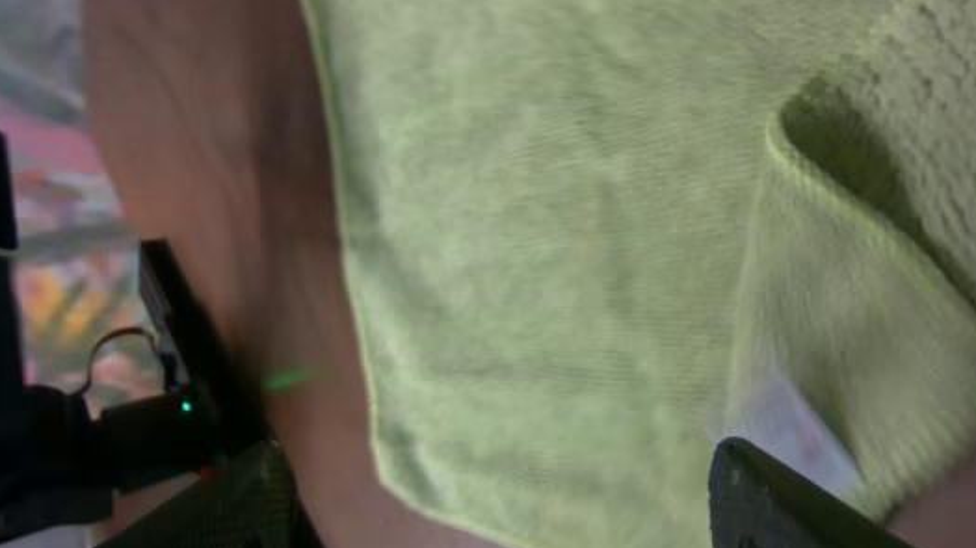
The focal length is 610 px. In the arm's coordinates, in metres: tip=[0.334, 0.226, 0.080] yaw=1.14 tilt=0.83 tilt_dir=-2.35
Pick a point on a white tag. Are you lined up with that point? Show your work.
White tag: pixel (781, 426)
Going straight down, the gripper lands at: (736, 363)
Error right in the picture ≈ 0.013 m
Error up in the picture ≈ -0.013 m
Picture right, in the arm's axes = (cos(yaw), sin(yaw)) = (cos(1.14), sin(1.14)) = (0.418, 0.909)
Picture up, in the arm's axes = (-sin(yaw), cos(yaw)) = (-0.909, 0.418)
Move = error right × picture right + error up × picture up = 0.013 × (0.418, 0.909) + (-0.013) × (-0.909, 0.418) = (0.017, 0.006) m
Goal = tip + move = (0.334, 0.226) + (0.017, 0.006) = (0.351, 0.232) m
Distance to move = √(0.017² + 0.006²) = 0.018 m
Lined up (within 0.02 m)? 0.018 < 0.02, so yes
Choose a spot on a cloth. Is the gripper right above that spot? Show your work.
Cloth: pixel (711, 147)
Going straight down, the gripper lands at: (736, 363)
Error right in the picture ≈ -0.013 m
Error up in the picture ≈ 0.054 m
Picture right, in the arm's axes = (cos(yaw), sin(yaw)) = (cos(1.14), sin(1.14)) = (0.418, 0.909)
Picture up, in the arm's axes = (-sin(yaw), cos(yaw)) = (-0.909, 0.418)
Move = error right × picture right + error up × picture up = -0.013 × (0.418, 0.909) + 0.054 × (-0.909, 0.418) = (-0.055, 0.011) m
Goal = tip + move = (0.334, 0.226) + (-0.055, 0.011) = (0.279, 0.237) m
Distance to move = √((-0.055)² + 0.011²) = 0.056 m
Lined up (within 0.02 m)? 0.056 ≥ 0.02, so no
